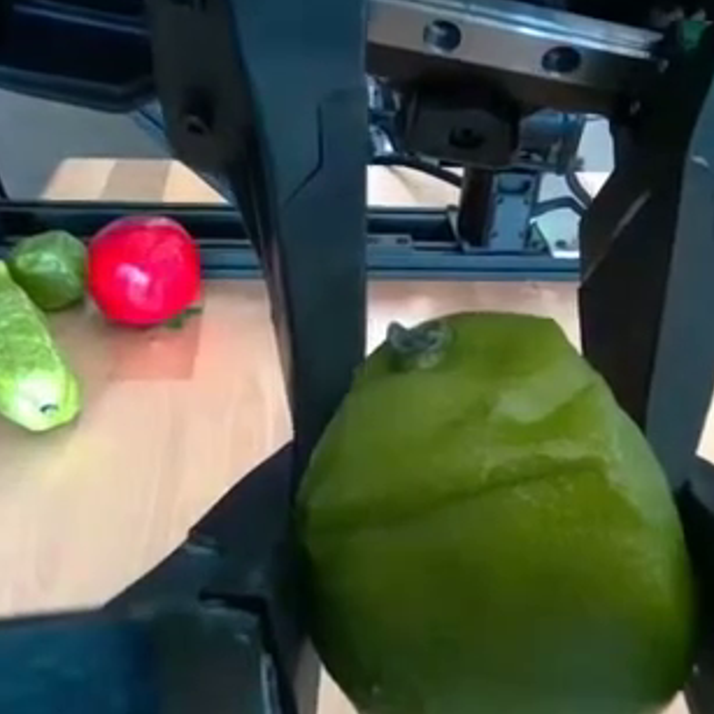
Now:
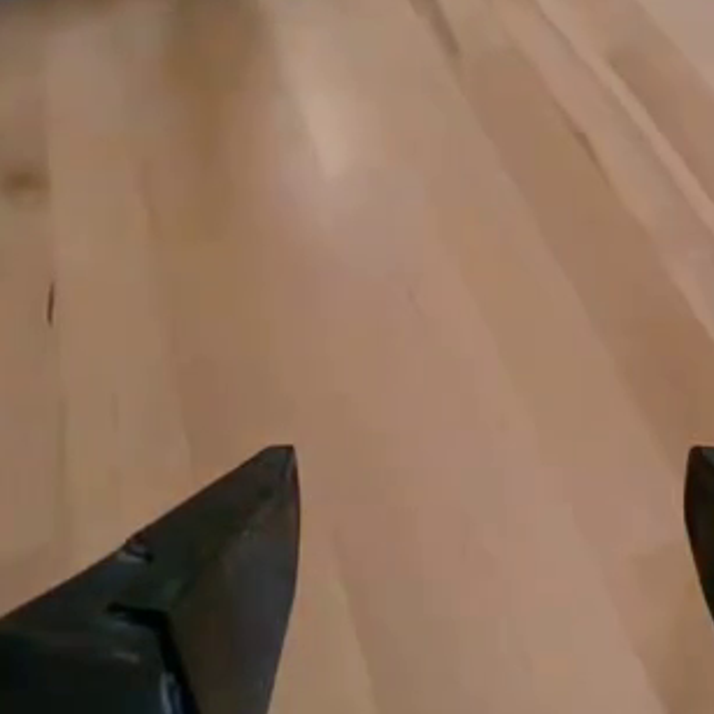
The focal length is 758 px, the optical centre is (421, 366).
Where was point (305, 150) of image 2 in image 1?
hidden
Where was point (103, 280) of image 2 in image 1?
hidden
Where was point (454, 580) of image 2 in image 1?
out of view
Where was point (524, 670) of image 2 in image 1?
out of view
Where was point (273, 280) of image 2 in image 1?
hidden
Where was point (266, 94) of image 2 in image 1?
hidden
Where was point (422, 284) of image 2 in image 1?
out of view
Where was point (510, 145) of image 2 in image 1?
out of view
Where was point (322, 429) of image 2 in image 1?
out of view
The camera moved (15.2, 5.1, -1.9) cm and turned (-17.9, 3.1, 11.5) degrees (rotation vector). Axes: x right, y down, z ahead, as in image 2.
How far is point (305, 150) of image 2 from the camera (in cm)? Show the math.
In image 1: hidden, so can't triangulate
Depth by eye ~ 41.8 cm
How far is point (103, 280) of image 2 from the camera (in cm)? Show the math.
In image 1: hidden, so can't triangulate
Depth by eye ~ 36.6 cm
